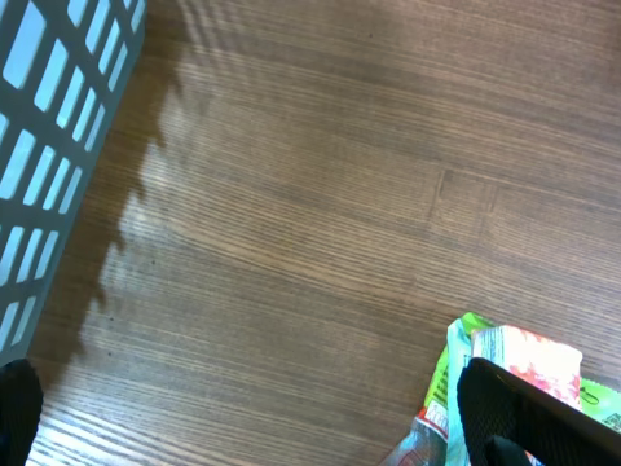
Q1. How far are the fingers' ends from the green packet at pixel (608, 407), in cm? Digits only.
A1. 27.6

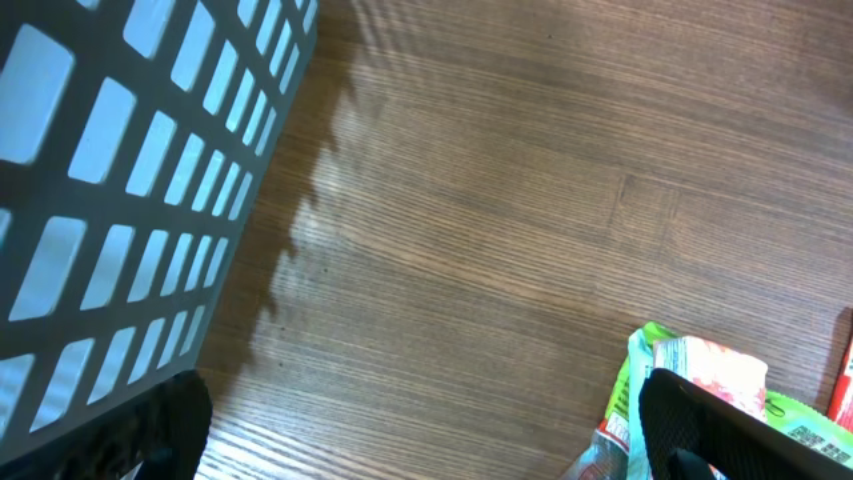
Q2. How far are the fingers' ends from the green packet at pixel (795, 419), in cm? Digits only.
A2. 27.6

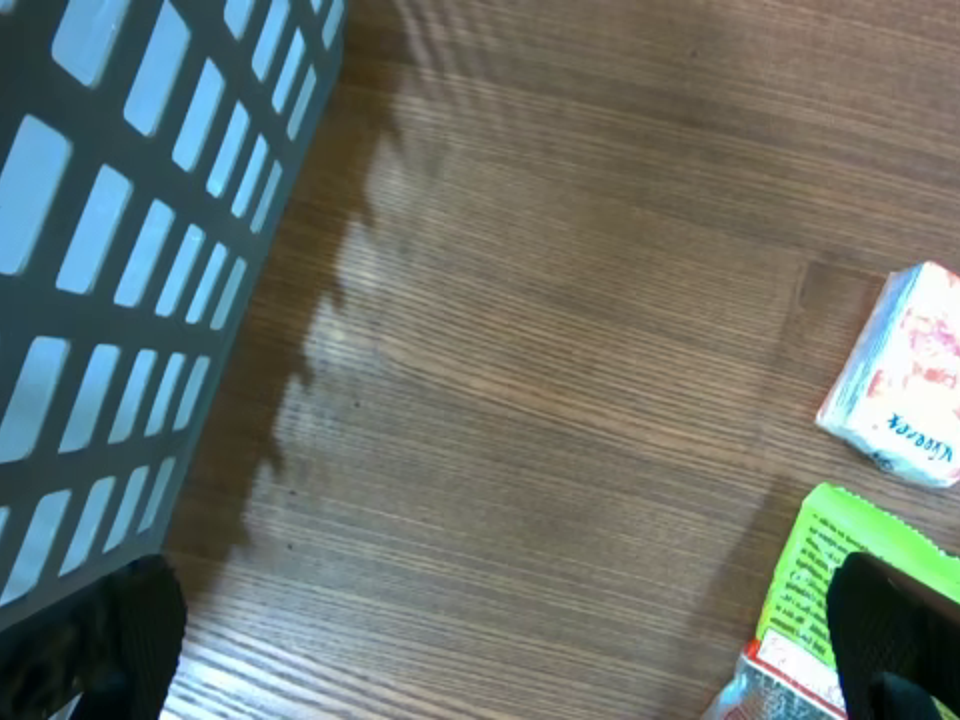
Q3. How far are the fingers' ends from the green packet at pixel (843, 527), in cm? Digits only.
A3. 20.4

